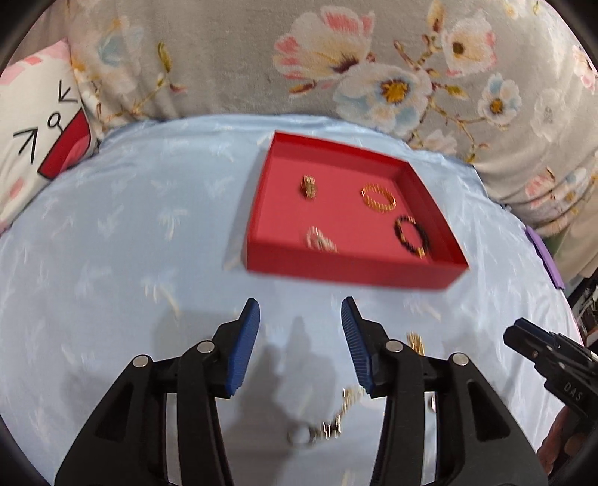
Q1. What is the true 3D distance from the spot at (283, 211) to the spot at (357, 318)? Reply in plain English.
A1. approx 8.1 inches

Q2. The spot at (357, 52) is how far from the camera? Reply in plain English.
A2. The depth is 12.5 inches.

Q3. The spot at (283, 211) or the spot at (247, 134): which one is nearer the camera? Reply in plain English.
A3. The spot at (283, 211) is closer.

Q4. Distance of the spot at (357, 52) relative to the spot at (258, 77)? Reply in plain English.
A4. Roughly 8.0 inches.

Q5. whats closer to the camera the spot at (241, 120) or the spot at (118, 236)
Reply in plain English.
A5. The closer one is the spot at (118, 236).

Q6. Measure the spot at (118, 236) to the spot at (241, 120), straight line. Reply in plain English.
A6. The distance is about 12.8 inches.

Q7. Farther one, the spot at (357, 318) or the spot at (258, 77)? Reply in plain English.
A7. The spot at (258, 77) is farther.

